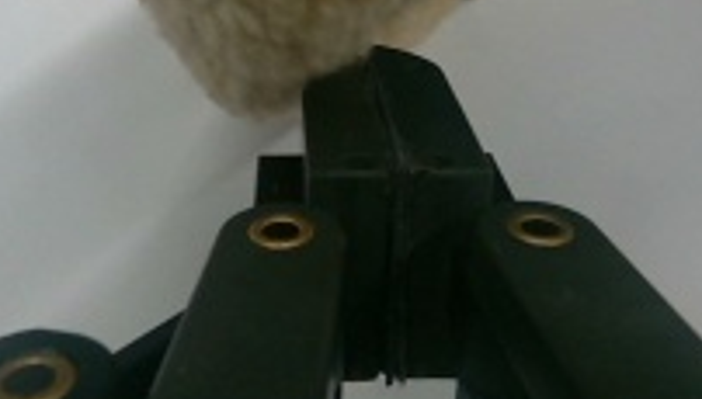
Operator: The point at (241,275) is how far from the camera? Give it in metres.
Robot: 0.072 m
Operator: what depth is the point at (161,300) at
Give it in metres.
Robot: 0.126 m
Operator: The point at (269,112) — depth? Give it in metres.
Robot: 0.114 m
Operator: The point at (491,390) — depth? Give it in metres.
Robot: 0.081 m
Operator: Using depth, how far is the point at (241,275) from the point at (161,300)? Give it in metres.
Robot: 0.058 m
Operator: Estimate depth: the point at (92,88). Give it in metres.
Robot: 0.138 m
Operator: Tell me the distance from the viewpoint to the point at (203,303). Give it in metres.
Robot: 0.068 m
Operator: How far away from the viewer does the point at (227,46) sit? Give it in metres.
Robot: 0.101 m
